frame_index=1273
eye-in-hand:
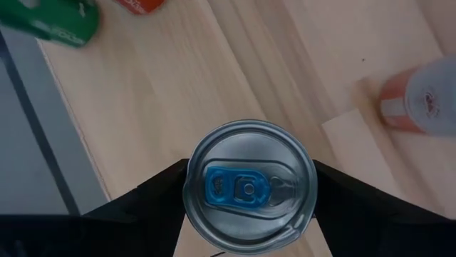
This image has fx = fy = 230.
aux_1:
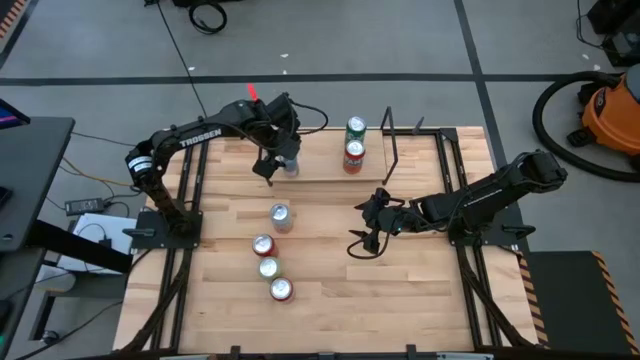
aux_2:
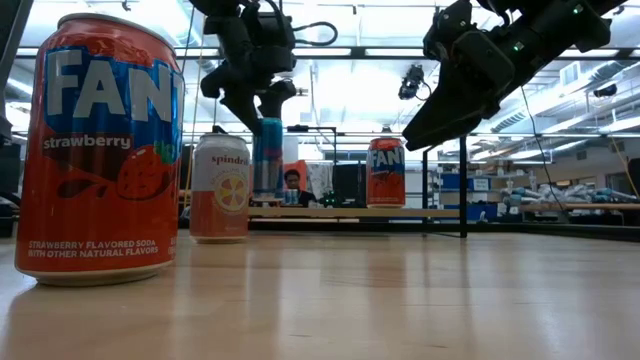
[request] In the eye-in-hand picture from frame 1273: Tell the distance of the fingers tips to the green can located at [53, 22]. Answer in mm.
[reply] It measures 223 millimeters.
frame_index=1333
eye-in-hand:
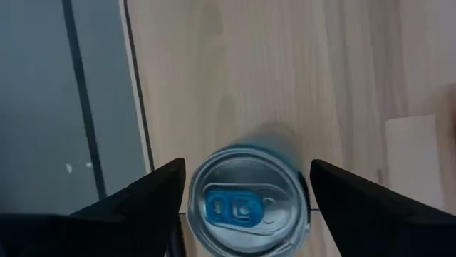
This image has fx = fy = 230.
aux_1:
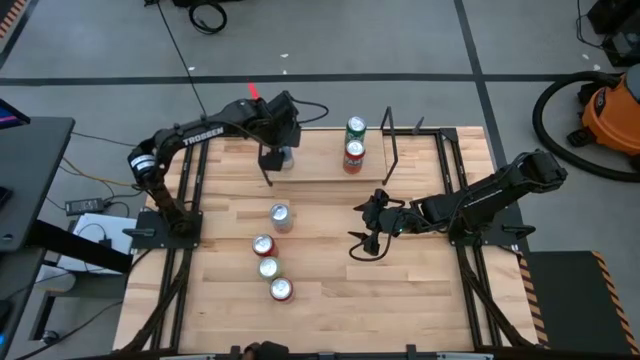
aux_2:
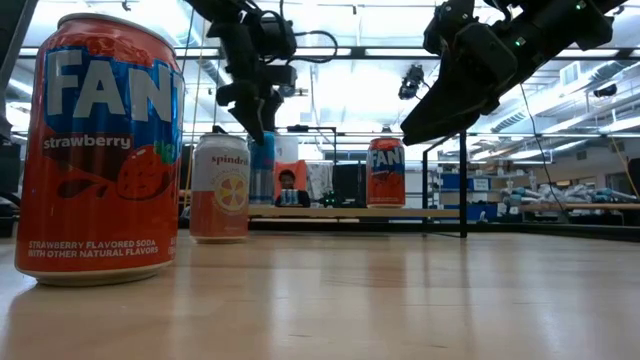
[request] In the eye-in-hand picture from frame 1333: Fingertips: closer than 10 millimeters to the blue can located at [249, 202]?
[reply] no
